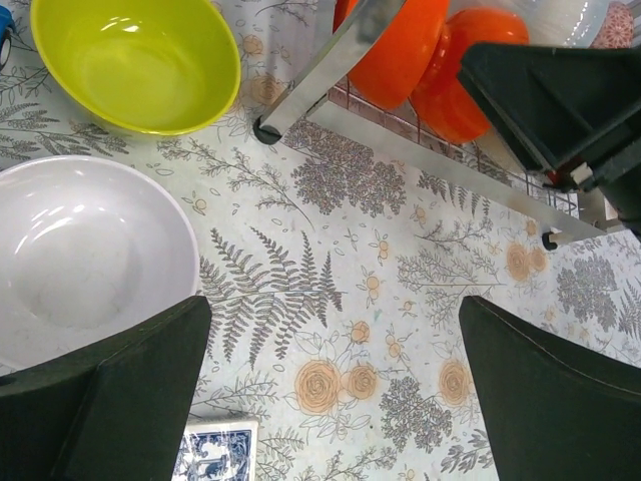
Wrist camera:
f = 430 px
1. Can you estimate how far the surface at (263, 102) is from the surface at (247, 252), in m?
0.125
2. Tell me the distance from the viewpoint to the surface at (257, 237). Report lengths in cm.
32.5
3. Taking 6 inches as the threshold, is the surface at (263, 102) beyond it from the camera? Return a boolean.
True
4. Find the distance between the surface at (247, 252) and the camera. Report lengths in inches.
12.5
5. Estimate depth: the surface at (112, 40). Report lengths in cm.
28.8
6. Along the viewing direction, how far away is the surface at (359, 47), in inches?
9.7
